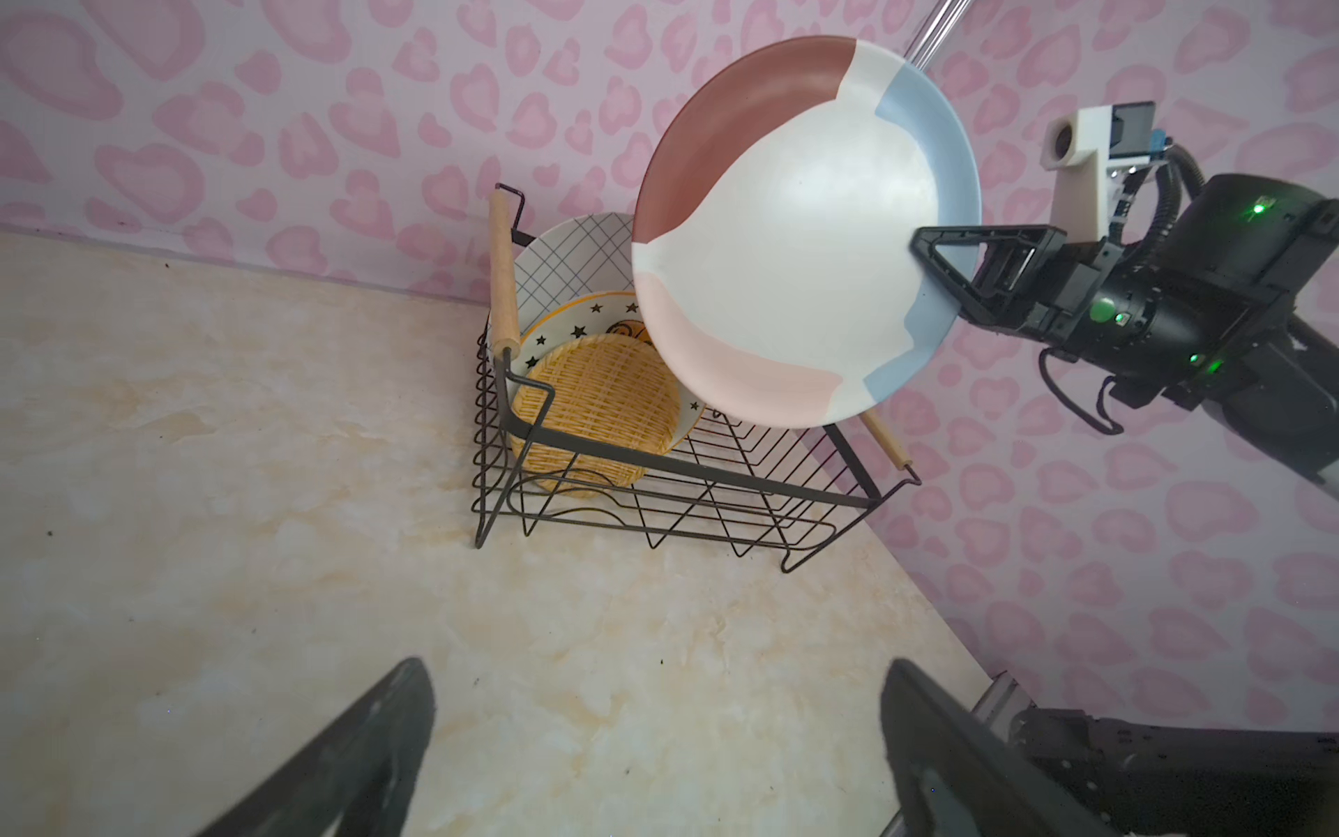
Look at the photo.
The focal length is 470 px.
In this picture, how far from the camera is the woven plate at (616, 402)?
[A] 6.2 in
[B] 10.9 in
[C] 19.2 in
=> [C]
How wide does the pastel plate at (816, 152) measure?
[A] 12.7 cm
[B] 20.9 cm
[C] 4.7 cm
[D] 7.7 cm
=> [B]
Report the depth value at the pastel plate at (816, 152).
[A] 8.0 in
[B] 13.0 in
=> [B]
